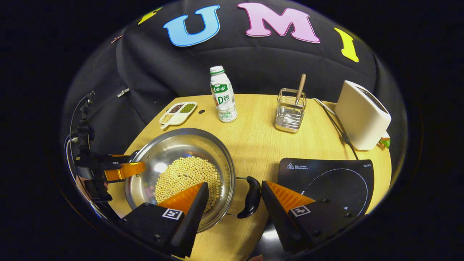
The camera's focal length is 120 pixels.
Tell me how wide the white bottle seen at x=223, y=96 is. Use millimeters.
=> 60 millimeters
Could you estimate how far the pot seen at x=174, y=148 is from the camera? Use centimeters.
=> 27.4 centimeters
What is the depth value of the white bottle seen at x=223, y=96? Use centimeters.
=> 32.0 centimeters
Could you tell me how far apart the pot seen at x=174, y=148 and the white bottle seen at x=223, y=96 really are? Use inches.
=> 8.3 inches
